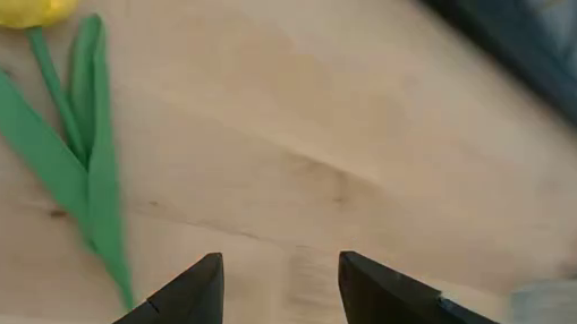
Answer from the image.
The forward distance from the fingertips along the tool axis to the green stem at column 39, row 44 is 0.037 meters.
Relative to where the gripper currently aims, the green stem at column 39, row 44 lies 0.079 meters left and 0.065 meters up.
